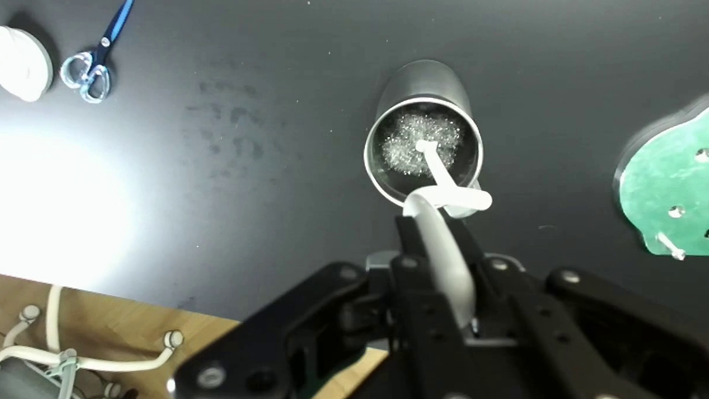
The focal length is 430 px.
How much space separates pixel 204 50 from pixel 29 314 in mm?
1840

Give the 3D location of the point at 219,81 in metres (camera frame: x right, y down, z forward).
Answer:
(-0.174, -0.151, 0.552)

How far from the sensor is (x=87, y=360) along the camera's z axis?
148.6cm

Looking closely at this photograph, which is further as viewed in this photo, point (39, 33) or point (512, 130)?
point (39, 33)

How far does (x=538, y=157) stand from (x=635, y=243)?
0.174 meters

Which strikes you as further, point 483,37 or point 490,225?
point 490,225

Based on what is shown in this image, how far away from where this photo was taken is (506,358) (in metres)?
0.092

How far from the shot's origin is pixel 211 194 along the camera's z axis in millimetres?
619

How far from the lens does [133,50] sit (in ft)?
1.816

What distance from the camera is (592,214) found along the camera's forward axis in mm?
546

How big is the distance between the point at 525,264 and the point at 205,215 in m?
0.460

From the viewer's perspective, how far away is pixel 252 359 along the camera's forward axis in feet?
0.287

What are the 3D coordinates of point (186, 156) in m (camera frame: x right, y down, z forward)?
(-0.236, -0.060, 0.602)

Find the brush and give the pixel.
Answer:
(443, 173)

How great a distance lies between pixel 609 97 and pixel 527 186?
0.134m

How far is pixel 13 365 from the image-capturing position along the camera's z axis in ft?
4.316

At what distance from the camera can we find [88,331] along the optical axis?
1802 mm
